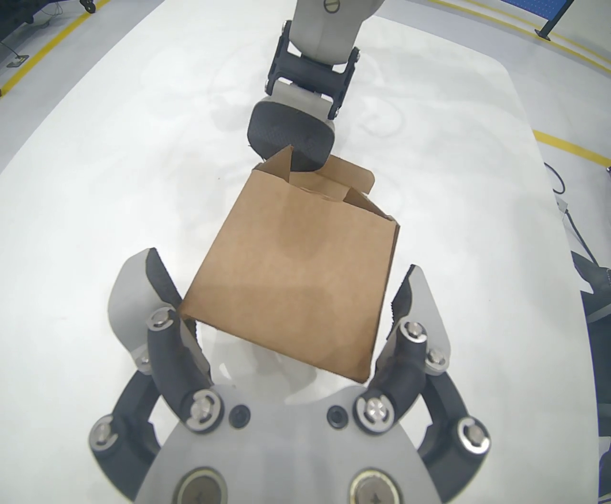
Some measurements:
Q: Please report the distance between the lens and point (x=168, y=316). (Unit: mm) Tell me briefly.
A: Along the camera's viewing axis, point (x=168, y=316) is 79 mm out.
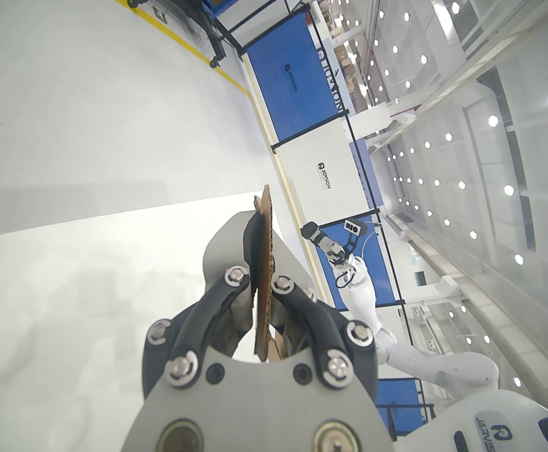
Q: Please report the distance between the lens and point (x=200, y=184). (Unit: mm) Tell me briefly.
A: Along the camera's viewing axis, point (x=200, y=184) is 1442 mm out.
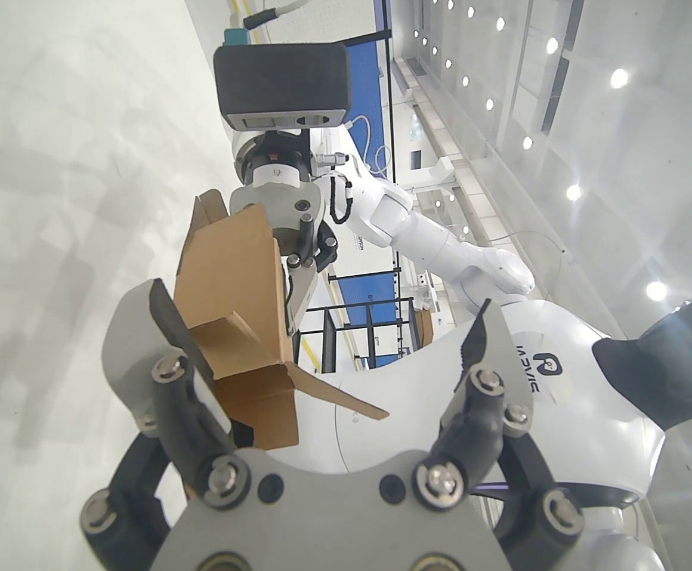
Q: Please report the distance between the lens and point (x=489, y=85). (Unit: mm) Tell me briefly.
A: Along the camera's viewing axis, point (x=489, y=85) is 5130 mm out.
